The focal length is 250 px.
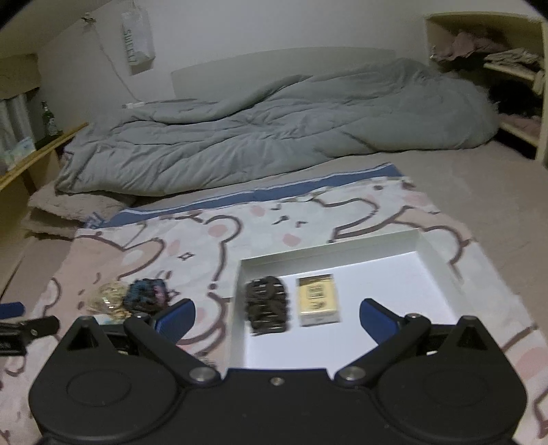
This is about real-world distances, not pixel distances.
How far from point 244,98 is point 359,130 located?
1.722 ft

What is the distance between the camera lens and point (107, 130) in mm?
809

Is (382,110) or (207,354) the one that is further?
(382,110)

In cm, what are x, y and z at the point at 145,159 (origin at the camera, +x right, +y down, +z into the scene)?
(-43.9, -25.5, 72.6)

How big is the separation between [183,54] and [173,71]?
0.325 feet

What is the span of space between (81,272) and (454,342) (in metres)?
0.720

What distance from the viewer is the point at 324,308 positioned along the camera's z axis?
0.333m

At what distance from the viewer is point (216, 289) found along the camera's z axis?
42.7 centimetres

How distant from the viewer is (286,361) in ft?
1.004

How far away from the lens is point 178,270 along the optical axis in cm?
47.4

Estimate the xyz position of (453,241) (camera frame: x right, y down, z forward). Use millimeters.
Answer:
(317, 8, 388)

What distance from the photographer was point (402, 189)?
559 millimetres

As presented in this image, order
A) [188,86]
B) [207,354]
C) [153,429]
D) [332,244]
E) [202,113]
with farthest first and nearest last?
[188,86], [202,113], [332,244], [207,354], [153,429]

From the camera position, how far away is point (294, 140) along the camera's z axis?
769mm

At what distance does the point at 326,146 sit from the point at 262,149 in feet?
0.666

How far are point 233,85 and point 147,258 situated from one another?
0.966 meters

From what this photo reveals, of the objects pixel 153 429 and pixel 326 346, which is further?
pixel 326 346

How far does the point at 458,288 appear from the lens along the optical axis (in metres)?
0.289

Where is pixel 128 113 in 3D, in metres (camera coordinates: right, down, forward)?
(-0.635, -0.523, 0.844)

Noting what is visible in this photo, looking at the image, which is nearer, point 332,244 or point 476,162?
point 332,244

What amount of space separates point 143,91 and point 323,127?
0.955 meters

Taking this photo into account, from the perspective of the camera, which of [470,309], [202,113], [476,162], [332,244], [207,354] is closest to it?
[470,309]

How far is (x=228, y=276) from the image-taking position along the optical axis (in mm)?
449
